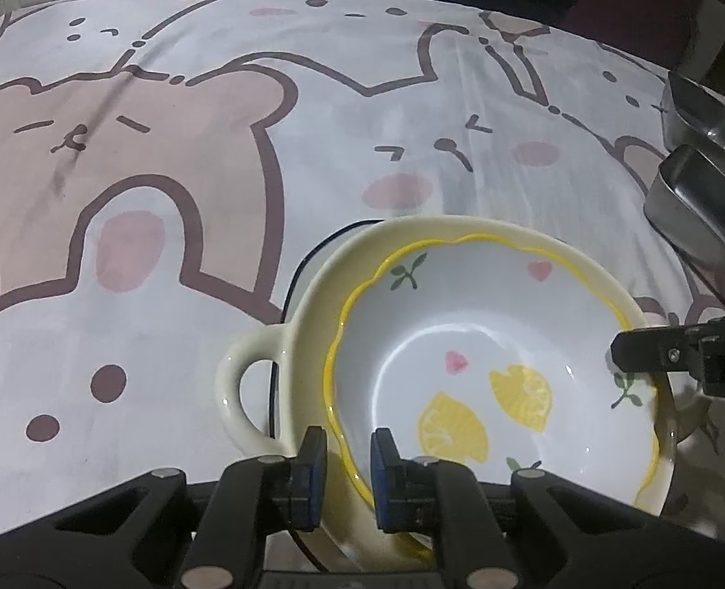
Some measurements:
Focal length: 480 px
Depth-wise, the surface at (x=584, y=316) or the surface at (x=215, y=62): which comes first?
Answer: the surface at (x=584, y=316)
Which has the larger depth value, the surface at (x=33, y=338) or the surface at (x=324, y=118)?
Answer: the surface at (x=324, y=118)
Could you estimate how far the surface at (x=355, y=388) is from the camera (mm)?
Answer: 202 mm
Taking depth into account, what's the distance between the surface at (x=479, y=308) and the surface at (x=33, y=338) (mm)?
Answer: 246 mm
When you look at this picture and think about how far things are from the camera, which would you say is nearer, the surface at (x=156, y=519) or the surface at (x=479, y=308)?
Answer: the surface at (x=156, y=519)
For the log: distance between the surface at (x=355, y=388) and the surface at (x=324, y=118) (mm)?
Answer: 232 mm
